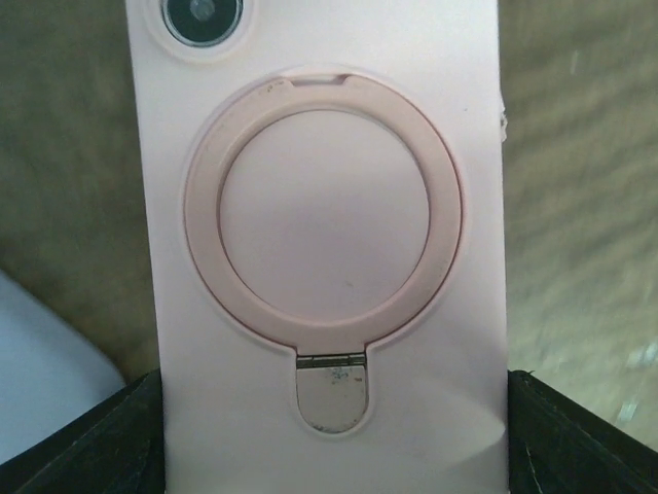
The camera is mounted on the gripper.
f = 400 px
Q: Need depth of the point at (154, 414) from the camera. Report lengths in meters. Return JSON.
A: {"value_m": 0.087}
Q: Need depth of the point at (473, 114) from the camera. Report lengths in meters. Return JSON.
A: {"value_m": 0.081}
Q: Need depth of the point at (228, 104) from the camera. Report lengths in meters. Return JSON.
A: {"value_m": 0.080}
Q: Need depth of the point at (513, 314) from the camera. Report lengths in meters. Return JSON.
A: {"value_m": 0.102}
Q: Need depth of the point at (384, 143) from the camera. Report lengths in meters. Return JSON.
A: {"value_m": 0.081}
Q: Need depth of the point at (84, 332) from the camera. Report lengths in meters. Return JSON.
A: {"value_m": 0.101}
